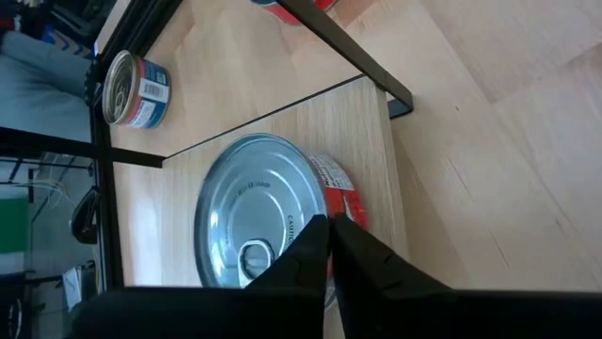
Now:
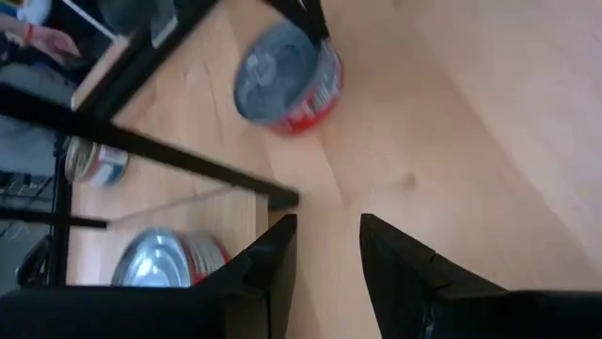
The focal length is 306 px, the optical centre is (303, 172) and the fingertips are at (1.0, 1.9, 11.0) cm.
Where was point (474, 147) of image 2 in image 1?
out of view
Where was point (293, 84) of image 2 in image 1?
out of view
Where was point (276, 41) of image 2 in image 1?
out of view
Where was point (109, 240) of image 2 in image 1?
[167, 179]
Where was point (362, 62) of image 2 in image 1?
out of view
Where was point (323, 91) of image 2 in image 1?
out of view
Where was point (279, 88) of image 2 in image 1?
out of view
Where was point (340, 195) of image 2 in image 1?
[480, 89]
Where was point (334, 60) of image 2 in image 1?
out of view
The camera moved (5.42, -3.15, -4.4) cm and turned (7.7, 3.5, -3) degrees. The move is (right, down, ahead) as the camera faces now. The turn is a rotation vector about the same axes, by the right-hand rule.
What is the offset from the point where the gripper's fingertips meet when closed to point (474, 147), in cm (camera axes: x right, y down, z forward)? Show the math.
Same point in image 1: out of view, so can't triangulate
Depth ~ 16.2 cm
Right of the camera = (x - centre x) * depth / focal length = (474 - 303) * 16.2 / 306 = 9.1 cm
Down from the camera = (y - centre y) * depth / focal length = (147 - 172) * 16.2 / 306 = -1.3 cm
Offset = (right, down, depth) - fingertips = (9.1, -1.3, 16.2) - (1.0, 1.9, 11.0) = (8.1, -3.2, 5.2) cm
Between the fingers? no
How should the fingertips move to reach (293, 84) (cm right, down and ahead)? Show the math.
Same point in image 1: out of view, so can't triangulate
Depth ~ 20.8 cm
Right of the camera = (x - centre x) * depth / focal length = (293 - 303) * 20.8 / 306 = -0.7 cm
Down from the camera = (y - centre y) * depth / focal length = (84 - 172) * 20.8 / 306 = -6.0 cm
Offset = (right, down, depth) - fingertips = (-0.7, -6.0, 20.8) - (1.0, 1.9, 11.0) = (-1.7, -7.9, 9.8) cm
Between the fingers? no
